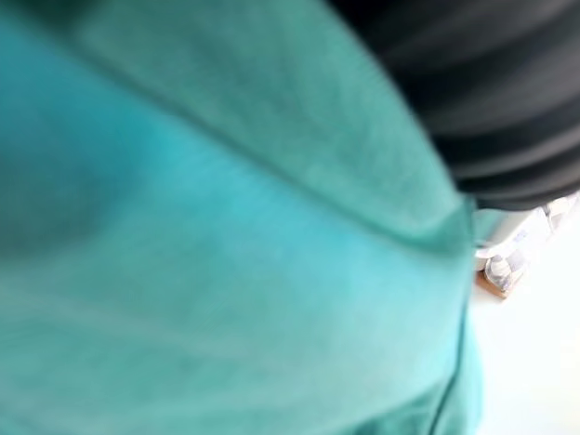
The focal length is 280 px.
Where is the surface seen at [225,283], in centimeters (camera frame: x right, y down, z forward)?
(-1.5, 1.6, 6.6)

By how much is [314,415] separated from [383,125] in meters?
0.090

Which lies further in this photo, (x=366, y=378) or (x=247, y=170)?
(x=366, y=378)

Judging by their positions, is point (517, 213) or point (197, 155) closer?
point (197, 155)

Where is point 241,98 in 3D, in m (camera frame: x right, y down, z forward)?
(-0.011, -0.026, 0.063)

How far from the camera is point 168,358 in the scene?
69mm

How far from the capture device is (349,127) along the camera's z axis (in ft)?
0.225

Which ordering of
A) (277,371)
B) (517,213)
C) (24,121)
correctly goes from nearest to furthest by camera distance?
(24,121) → (277,371) → (517,213)

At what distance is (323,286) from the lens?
0.240ft

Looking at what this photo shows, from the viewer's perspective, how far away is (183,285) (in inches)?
2.51

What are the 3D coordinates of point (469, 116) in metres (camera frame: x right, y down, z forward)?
(0.042, -0.024, 0.065)

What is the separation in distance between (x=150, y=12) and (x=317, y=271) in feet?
0.214

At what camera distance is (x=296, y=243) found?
0.070 meters

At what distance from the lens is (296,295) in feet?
0.236

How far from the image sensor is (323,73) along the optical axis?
6.3 cm

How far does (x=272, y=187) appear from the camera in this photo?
68 mm

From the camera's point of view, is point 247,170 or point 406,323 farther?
point 406,323

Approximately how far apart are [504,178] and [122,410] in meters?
0.116

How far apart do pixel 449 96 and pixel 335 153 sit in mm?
28

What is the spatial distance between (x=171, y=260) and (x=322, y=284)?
37mm

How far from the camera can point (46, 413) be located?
64mm

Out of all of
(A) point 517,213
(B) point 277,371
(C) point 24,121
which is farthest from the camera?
(A) point 517,213

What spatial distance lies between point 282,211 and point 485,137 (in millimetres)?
53
